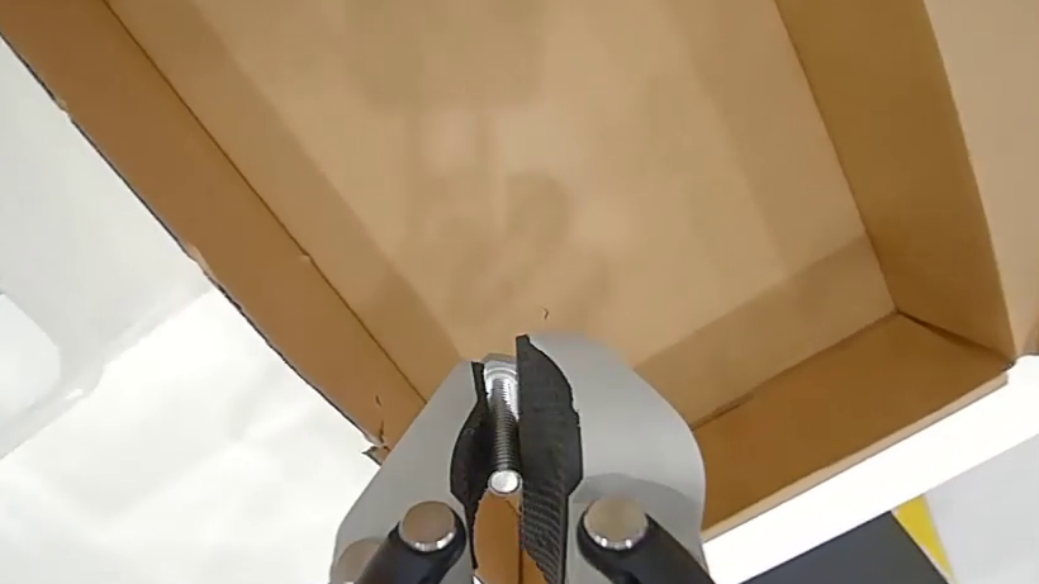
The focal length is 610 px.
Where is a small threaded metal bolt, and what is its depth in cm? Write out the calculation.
Pixel: (499, 400)
Opposite edges: (500, 354), (506, 494)
Size in pixels = sqrt((506 - 500)^2 + (494 - 354)^2) = 140 px
Real size: about 2.9 cm
Depth = focal length * real size / size in pixels = 610 * 2.9 / 140 = 12.6 cm
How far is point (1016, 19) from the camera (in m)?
0.182
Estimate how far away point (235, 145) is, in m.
0.228
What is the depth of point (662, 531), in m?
0.085
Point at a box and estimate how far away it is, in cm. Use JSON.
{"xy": [836, 76], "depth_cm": 20.7}
